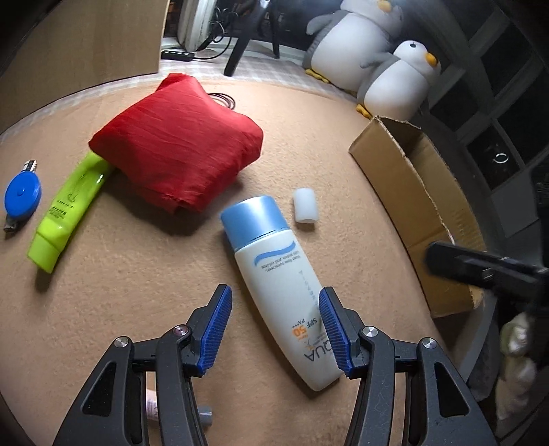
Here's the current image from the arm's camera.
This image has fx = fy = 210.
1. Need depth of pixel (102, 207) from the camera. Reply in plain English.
Maybe 125 mm.
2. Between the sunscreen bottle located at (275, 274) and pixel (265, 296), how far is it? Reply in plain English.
15 mm
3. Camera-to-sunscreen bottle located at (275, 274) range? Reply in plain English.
It's about 123 mm away.
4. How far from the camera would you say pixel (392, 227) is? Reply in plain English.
It's about 225 mm away.
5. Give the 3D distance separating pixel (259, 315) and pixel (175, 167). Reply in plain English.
Somewhere around 116 mm.
